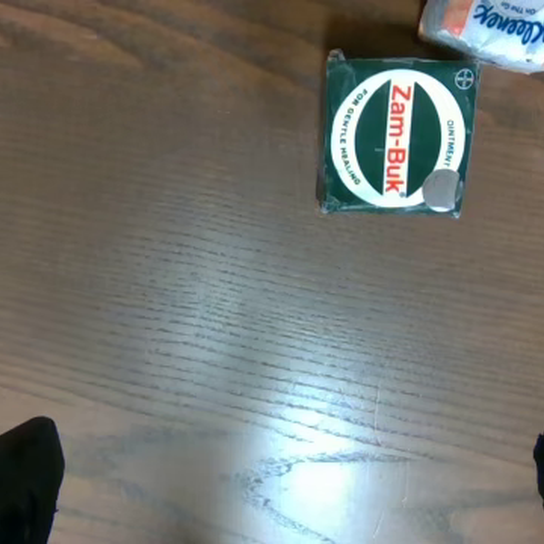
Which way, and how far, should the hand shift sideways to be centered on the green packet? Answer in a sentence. For the fingers to line up with the green packet, the hand should shift 43 mm right.
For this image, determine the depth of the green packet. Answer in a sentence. Seen from the camera, the green packet lies at a depth of 199 mm.
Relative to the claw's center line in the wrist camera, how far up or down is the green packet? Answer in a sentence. The vertical component of the green packet's offset from the gripper axis, in the wrist image, is 40 mm up.
